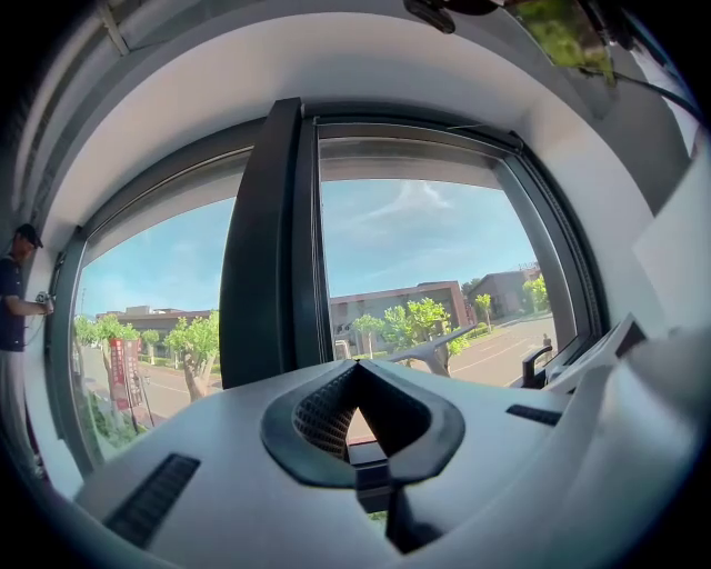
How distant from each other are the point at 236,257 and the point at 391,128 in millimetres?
507

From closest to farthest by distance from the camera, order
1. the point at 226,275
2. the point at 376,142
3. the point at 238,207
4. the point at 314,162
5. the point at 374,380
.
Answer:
1. the point at 374,380
2. the point at 226,275
3. the point at 238,207
4. the point at 314,162
5. the point at 376,142

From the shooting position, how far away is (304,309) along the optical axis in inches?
7.94

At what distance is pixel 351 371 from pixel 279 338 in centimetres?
10.7

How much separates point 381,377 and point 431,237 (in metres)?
0.487

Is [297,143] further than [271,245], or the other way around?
[297,143]

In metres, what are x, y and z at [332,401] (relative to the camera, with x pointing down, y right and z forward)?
(0.067, -0.011, 0.080)

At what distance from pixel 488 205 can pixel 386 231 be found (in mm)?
470

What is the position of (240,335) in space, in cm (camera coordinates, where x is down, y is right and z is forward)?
(6.2, -12.6, 16.3)

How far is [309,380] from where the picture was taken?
0.076m

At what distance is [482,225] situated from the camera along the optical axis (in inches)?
19.81

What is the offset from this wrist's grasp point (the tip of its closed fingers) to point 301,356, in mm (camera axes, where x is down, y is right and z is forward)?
(38, -69, 76)

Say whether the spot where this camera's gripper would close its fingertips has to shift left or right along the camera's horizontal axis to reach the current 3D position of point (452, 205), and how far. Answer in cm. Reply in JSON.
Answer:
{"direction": "right", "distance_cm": 33.5}

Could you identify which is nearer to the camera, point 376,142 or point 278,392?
point 278,392

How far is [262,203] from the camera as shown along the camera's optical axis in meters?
0.212

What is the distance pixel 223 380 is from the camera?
0.150 meters

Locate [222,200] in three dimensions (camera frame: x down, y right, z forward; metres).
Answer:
(-0.246, -0.403, 0.415)

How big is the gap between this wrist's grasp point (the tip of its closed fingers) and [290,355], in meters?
0.111

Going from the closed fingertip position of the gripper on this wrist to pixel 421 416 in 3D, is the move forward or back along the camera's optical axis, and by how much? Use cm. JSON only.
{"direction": "back", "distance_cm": 5.3}

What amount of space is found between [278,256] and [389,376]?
17.7cm

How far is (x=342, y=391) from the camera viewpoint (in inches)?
3.44

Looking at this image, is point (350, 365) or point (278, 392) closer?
point (278, 392)

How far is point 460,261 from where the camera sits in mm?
473

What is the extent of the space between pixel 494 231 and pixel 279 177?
27.61 inches

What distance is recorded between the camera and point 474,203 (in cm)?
51.7

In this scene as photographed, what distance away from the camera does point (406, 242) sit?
0.464 m

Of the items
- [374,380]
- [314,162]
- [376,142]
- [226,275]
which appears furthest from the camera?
[376,142]
